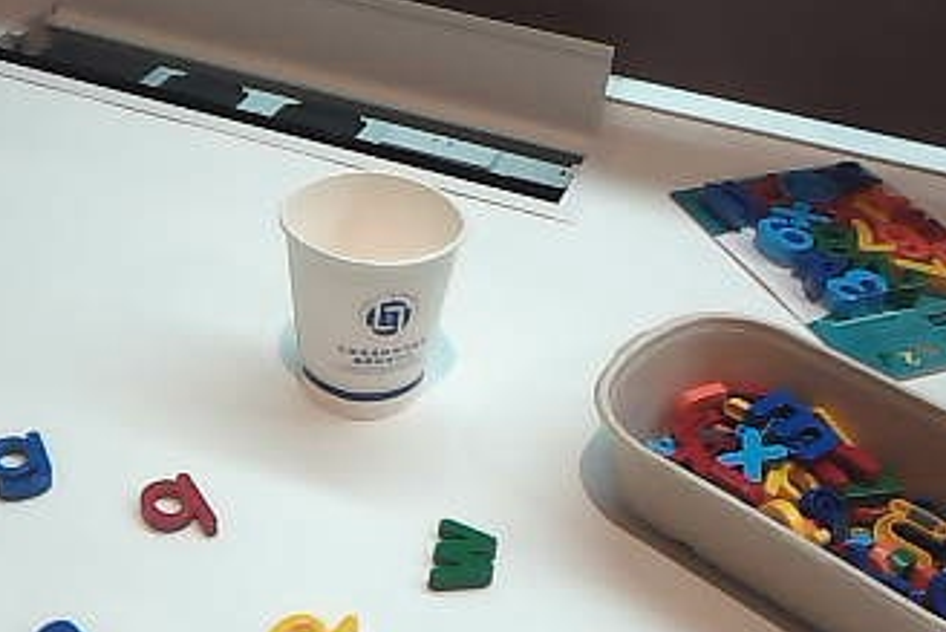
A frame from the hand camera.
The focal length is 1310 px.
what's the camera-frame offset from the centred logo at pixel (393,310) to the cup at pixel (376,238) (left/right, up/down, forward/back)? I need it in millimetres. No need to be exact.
8 to the left, then 31 up, then 44 forward

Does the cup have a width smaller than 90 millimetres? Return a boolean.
True

